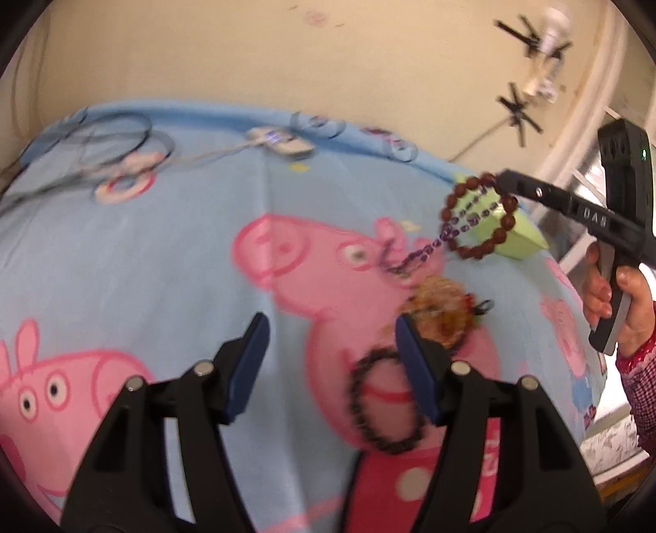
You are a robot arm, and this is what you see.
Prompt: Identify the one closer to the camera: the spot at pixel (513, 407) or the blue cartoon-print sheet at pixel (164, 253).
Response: the spot at pixel (513, 407)

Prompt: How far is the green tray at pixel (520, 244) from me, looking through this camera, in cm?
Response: 31.4 centimetres

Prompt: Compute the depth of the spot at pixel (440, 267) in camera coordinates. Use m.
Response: 0.253 metres

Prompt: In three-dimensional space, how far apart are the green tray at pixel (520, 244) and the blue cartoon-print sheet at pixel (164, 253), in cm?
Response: 44.8 centimetres

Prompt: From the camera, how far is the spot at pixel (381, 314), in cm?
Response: 18.5 centimetres

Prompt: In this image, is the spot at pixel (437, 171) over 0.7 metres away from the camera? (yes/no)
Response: no

